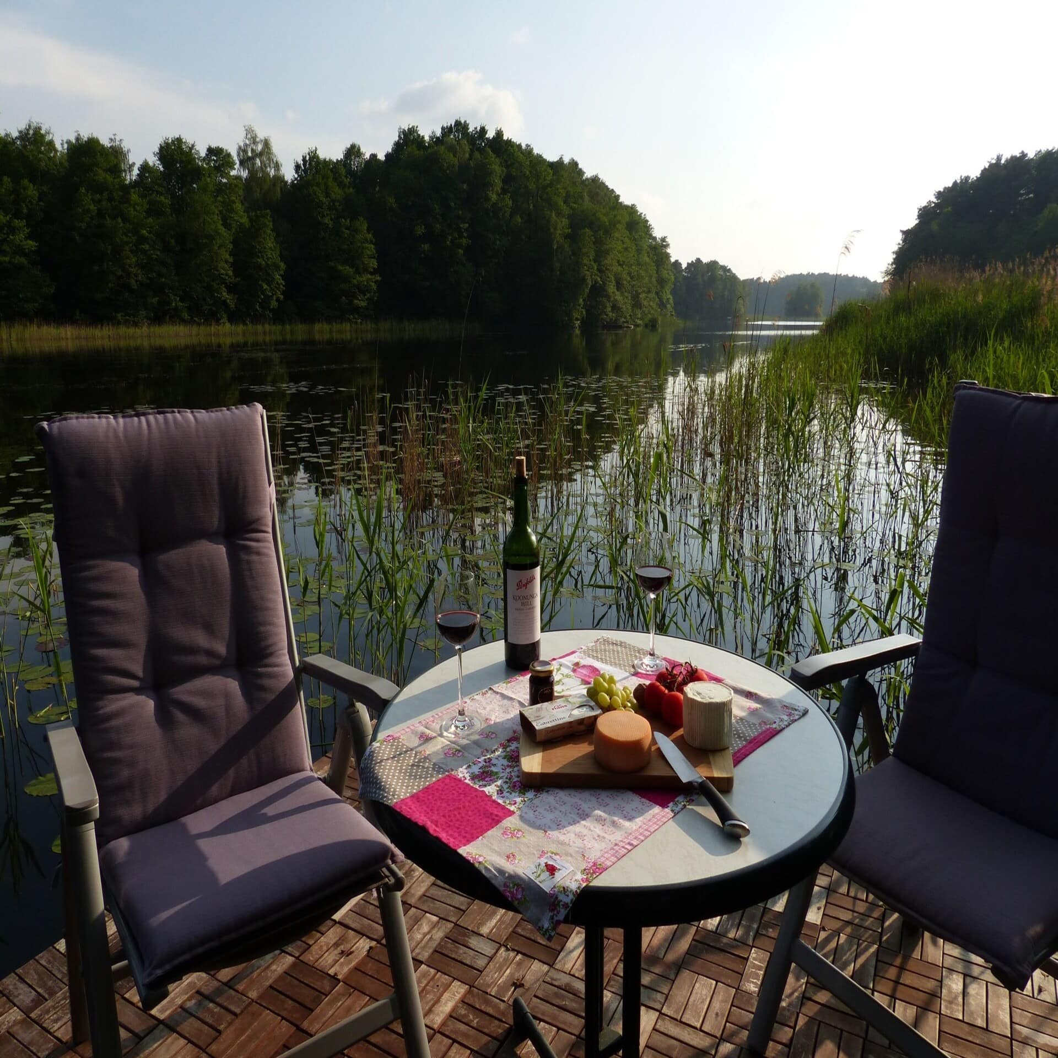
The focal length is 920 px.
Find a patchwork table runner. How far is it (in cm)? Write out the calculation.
Location: (534, 817)
Edge pixels: (363, 794), (804, 712)
Span in pixels = √((804 - 363)² + (794 - 712)²) = 449 px
Real span ≈ 50.5 cm
Distance from the camera = focal length × real span / span in pixels = 920 × 50.5 / 449 = 103.5 cm
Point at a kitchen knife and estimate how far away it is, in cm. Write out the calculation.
Location: (701, 787)
Edge pixels: (654, 732), (745, 836)
Span in pixels = √((745 - 654)² + (836 - 732)²) = 138 px
Real span ≈ 15.1 cm
Distance from the camera = focal length × real span / span in pixels = 920 × 15.1 / 138 = 100.7 cm
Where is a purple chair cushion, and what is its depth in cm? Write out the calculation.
Location: (173, 610)
Edge pixels: (151, 414), (193, 810)
Span in pixels = √((193 - 151)² + (810 - 414)²) = 398 px
Real span ≈ 62.1 cm
Distance from the camera = focal length × real span / span in pixels = 920 × 62.1 / 398 = 143.5 cm
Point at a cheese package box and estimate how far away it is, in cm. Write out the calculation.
Location: (559, 717)
Edge pixels: (522, 725), (601, 710)
Span in pixels = √((601 - 522)² + (725 - 710)²) = 80 px
Real span ≈ 9.9 cm
Distance from the camera = focal length × real span / span in pixels = 920 × 9.9 / 80 = 113.8 cm
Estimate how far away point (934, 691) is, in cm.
145.8
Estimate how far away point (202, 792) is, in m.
1.44
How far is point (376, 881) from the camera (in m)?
1.27
